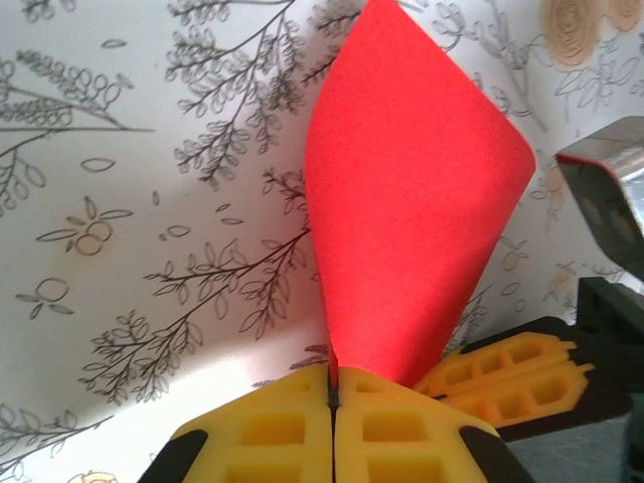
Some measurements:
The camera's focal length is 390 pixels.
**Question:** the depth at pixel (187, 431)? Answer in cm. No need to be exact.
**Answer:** 6 centimeters

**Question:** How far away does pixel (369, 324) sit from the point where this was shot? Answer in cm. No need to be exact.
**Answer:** 13 centimeters

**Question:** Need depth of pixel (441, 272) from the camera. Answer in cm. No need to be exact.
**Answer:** 13 centimeters

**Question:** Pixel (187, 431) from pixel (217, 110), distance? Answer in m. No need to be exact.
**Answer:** 0.07 meters

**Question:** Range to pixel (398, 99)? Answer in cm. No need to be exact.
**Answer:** 12 centimeters

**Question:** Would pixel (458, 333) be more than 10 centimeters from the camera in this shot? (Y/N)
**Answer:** Y

